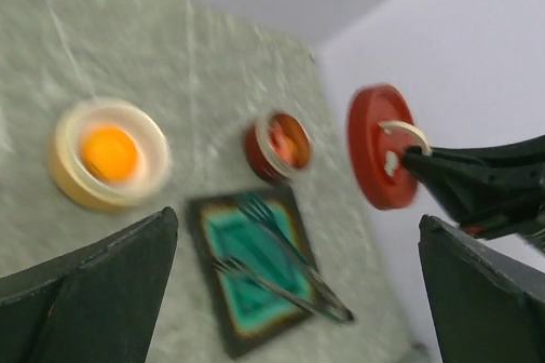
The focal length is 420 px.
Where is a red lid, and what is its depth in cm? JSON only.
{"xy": [387, 186], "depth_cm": 37.2}
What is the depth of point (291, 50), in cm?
91.1
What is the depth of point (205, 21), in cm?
72.2
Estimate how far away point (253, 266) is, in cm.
58.8
